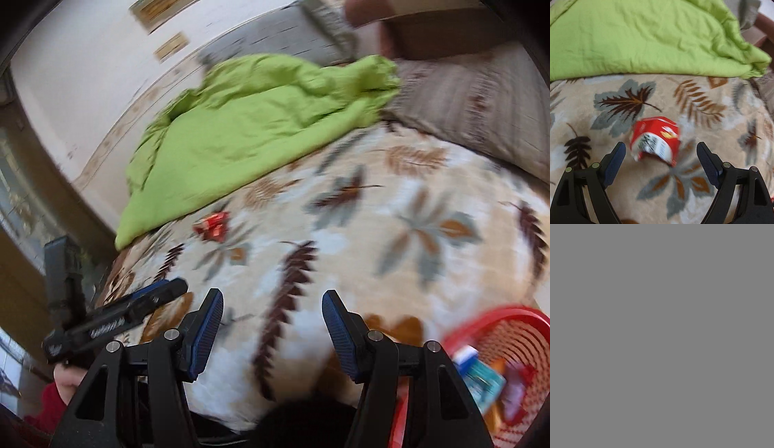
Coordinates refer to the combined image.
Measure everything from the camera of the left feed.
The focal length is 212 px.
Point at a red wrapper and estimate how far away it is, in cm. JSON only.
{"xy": [213, 225], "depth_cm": 47.0}
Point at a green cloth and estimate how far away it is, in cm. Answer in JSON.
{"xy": [247, 131], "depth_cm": 64.0}
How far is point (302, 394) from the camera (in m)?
0.184
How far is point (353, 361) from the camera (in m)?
0.068
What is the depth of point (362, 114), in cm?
49.4
